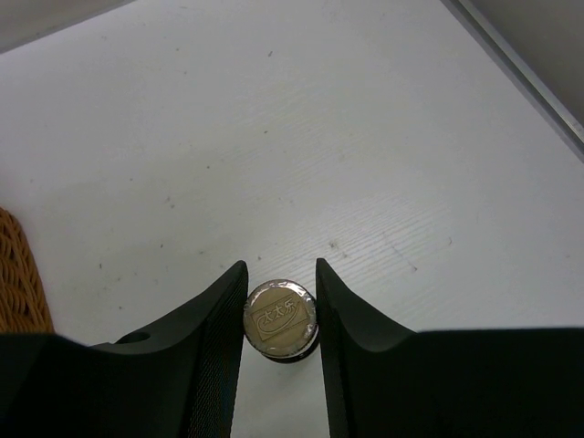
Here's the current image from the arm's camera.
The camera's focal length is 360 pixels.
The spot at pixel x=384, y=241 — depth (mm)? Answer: 294mm.
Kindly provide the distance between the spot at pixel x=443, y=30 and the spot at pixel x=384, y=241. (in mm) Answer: 236mm.
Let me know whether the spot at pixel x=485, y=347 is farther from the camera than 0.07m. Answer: No.
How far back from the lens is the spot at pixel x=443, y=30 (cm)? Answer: 36.3cm.
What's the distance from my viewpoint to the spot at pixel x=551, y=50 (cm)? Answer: 34.9cm.
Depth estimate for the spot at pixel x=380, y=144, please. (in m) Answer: 0.323m.
